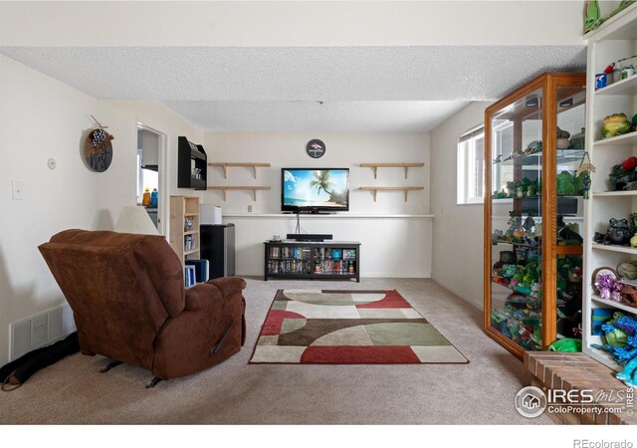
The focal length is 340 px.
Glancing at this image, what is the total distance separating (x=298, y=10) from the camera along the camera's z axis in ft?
6.97

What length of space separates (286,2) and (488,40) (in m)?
1.27

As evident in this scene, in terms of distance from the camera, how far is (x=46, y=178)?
257 cm

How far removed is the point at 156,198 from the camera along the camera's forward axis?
16.3 ft

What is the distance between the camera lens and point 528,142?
2.61 m

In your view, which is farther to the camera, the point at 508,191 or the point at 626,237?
the point at 508,191

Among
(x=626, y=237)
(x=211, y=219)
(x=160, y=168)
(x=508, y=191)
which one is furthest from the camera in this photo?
(x=211, y=219)

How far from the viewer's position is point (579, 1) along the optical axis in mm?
2125

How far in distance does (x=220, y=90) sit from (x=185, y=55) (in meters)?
0.60

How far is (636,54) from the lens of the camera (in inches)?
79.2

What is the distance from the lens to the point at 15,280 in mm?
2363

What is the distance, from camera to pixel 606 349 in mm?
1990

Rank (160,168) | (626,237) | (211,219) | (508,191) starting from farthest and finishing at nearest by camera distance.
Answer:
(211,219) > (160,168) > (508,191) > (626,237)

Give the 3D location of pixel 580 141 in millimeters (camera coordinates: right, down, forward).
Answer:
(1748, -547, 2275)

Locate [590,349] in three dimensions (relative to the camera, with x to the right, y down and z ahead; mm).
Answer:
(1626, 752, 2039)

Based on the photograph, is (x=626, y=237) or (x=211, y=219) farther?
(x=211, y=219)

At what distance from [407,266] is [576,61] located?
12.7 feet

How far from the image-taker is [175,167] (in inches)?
184

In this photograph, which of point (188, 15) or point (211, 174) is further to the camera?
point (211, 174)

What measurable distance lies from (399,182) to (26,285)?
16.0 feet

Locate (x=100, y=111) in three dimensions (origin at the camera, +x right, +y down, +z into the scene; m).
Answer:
(-2.01, -1.04, 3.14)

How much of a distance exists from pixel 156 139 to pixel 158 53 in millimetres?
2647

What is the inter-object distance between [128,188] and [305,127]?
2.78 m
